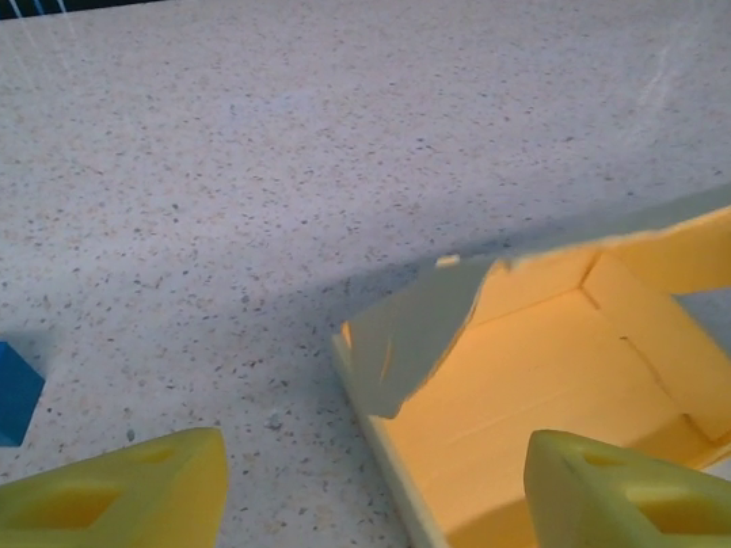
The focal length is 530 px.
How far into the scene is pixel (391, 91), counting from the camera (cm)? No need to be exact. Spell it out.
Forty centimetres
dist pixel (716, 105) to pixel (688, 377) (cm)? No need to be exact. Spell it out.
Twenty-eight centimetres
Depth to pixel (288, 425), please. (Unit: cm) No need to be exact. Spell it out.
Twenty-four centimetres
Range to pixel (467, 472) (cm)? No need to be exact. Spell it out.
Twenty-three centimetres
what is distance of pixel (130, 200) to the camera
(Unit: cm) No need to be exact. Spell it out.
Thirty-two centimetres
